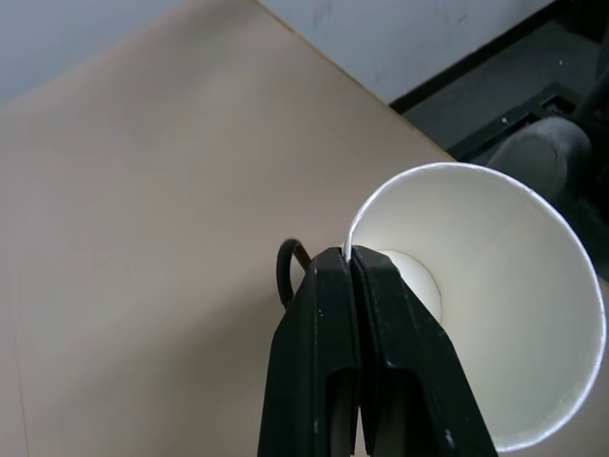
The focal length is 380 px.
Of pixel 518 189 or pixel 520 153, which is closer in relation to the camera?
pixel 518 189

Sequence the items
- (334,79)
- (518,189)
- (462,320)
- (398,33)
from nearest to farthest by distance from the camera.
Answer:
1. (518,189)
2. (462,320)
3. (334,79)
4. (398,33)

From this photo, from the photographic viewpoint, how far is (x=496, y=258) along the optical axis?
0.394 feet

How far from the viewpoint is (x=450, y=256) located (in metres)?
0.139

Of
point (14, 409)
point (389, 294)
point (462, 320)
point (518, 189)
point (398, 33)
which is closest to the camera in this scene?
point (389, 294)

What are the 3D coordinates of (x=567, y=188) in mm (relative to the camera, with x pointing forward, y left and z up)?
(396, -281, 46)

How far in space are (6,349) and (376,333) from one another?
1.269 feet

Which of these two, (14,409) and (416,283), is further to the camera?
(14,409)

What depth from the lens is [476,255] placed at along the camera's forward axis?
0.127 meters

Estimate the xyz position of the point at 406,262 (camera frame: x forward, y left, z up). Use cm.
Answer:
(15.0, -4.1, -1.3)

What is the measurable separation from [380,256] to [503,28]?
1246mm

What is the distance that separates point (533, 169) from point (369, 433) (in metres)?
0.439

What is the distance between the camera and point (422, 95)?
42.60 inches

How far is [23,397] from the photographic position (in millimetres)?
298

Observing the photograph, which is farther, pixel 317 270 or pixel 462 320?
pixel 462 320

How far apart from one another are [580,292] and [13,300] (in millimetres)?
426

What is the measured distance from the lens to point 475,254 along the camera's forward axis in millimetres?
128

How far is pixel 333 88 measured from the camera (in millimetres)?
366

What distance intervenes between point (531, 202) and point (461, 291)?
0.050 m

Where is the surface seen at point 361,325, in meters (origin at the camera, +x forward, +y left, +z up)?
(0.069, -0.010, -0.017)

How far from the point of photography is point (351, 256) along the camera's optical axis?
0.087 meters

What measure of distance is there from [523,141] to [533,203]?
1.222ft

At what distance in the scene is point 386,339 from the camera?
0.061 meters
